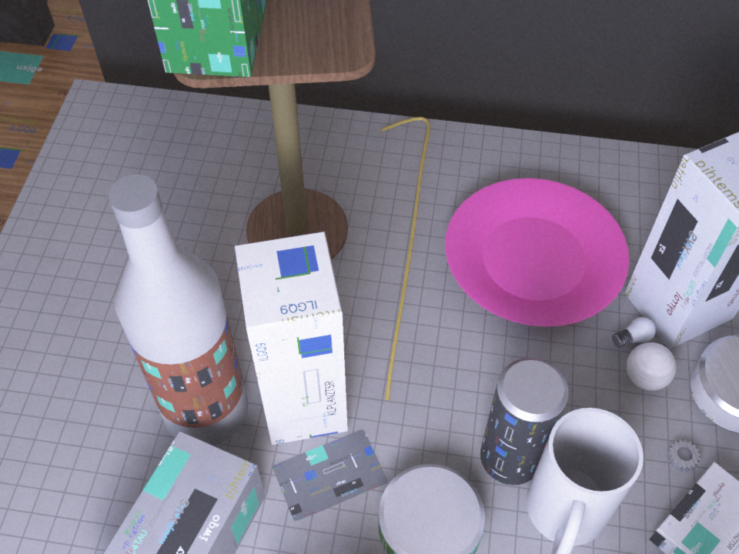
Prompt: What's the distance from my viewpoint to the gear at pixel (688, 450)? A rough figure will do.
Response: About 0.78 m.

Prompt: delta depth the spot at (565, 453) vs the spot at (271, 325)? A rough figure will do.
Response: About 0.12 m.

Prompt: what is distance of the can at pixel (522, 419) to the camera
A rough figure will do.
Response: About 0.66 m.

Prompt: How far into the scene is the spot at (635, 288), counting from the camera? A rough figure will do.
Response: About 0.85 m.

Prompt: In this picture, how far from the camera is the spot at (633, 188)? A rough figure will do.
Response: About 0.95 m.

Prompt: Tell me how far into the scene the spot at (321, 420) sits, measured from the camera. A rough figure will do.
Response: About 0.76 m.

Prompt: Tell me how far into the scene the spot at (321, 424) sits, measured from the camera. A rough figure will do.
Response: About 0.77 m.

